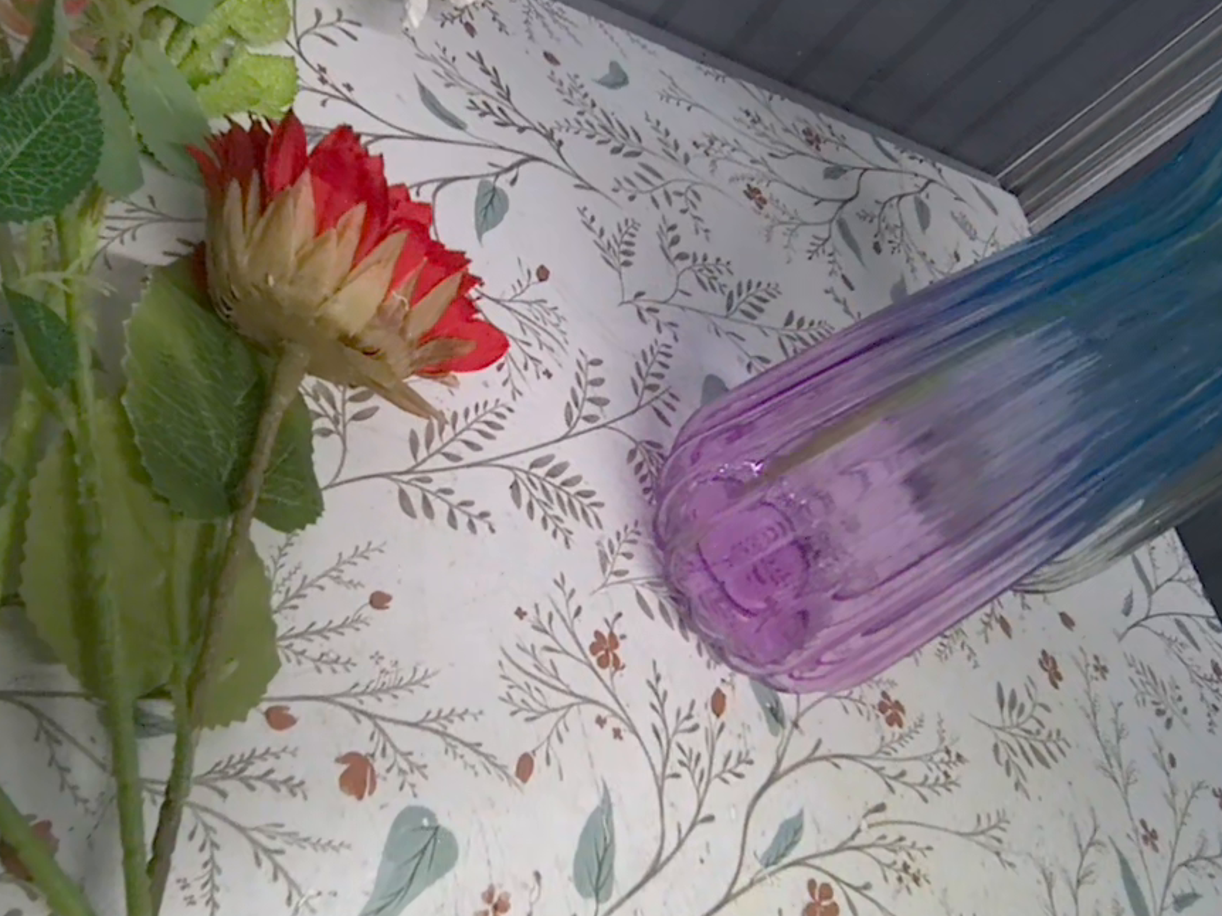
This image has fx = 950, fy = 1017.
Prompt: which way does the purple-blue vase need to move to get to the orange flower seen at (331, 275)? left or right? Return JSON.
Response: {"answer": "left"}

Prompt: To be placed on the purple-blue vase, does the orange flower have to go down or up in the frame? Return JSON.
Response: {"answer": "down"}

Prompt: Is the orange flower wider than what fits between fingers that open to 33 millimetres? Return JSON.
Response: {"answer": true}

